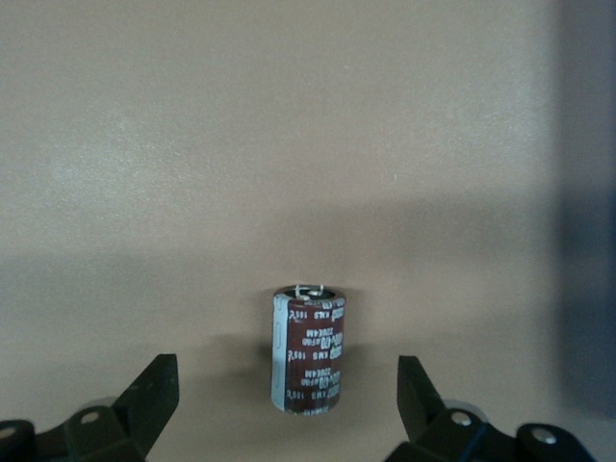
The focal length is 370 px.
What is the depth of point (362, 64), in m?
0.16
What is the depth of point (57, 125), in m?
0.16
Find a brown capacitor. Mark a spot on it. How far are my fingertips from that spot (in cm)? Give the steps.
Where the fingertips would meet: at (287, 376), depth ≈ 16.4 cm
Brown capacitor: at (308, 348), depth ≈ 14.2 cm
Ahead = object depth − fingertip depth = 14.2 − 16.4 = -2.2 cm
Right of the fingertips ≈ 0.9 cm
Down from the fingertips ≈ -1.9 cm
Total distance = √(ahead² + right² + down²) = √((-2.2)² + 0.9² + (-1.9)²) = 3.0 cm
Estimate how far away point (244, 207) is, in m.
0.17
